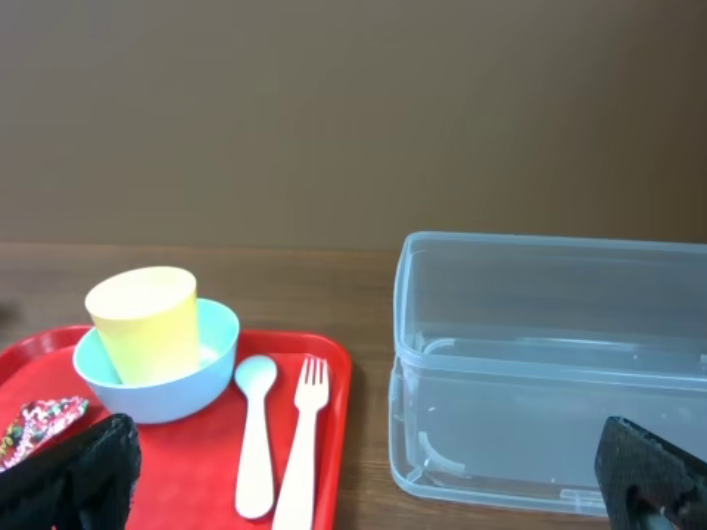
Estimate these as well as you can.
- gripper advance to level with the fork seen at 311,396 (cm): 21.7
- lateral gap from the fingertips to the spoon seen at 257,373 (cm; positive means left): 9.2
- the fork seen at 311,396 lateral offset from the fingertips (cm; positive means left): 4.5
- fingertip-to-yellow cup seen at 142,302 distance (cm): 30.2
